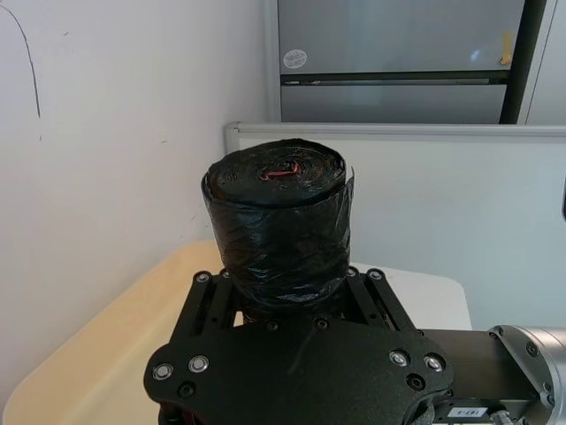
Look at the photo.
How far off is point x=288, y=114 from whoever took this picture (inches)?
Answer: around 42.7 inches
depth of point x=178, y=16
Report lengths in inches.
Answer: around 23.4 inches
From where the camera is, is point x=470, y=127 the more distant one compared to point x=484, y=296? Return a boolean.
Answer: false
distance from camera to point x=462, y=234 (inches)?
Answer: around 28.6 inches
